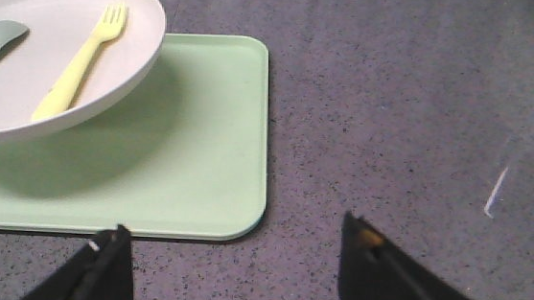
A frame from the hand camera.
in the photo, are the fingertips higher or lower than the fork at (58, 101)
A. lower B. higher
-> A
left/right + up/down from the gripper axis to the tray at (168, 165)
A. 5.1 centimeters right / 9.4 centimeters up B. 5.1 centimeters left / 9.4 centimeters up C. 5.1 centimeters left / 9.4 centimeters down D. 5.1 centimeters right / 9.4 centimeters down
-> C
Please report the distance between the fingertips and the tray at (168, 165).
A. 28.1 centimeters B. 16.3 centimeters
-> A
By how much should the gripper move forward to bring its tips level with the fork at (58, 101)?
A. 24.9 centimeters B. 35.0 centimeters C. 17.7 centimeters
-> A
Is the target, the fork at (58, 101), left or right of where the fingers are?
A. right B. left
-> B
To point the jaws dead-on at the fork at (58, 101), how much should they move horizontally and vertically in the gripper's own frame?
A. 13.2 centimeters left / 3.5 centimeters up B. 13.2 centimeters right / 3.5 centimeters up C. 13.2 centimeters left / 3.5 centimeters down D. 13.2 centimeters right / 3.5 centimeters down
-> C
